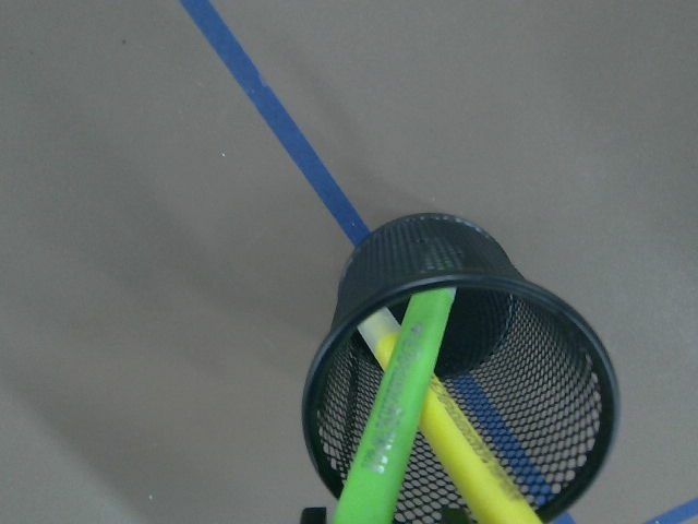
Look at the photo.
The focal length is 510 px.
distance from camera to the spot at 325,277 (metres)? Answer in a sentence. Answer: In this image, the depth of the spot at 325,277 is roughly 0.236 m.
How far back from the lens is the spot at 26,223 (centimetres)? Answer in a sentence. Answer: The distance from the camera to the spot at 26,223 is 23.6 cm.
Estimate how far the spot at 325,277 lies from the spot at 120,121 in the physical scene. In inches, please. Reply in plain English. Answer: Straight-line distance, the spot at 120,121 to the spot at 325,277: 4.4 in.
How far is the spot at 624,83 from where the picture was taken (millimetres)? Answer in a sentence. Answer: The estimated depth of the spot at 624,83 from the camera is 206 mm.
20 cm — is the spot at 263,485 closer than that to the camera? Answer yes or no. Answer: no
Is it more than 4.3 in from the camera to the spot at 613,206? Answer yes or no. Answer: yes
